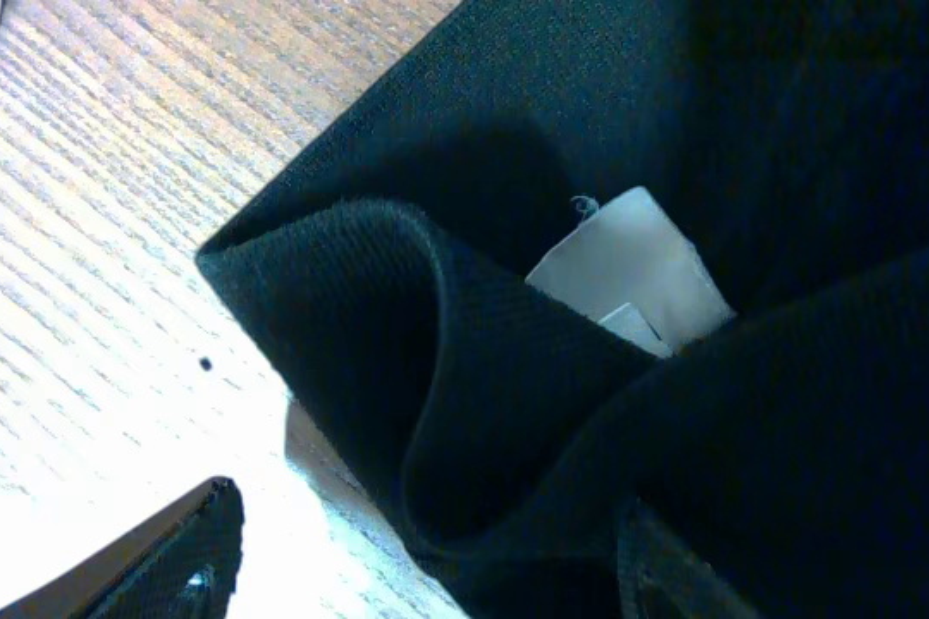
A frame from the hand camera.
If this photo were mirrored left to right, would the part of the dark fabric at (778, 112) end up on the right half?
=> No
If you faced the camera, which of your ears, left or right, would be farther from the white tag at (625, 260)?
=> Right
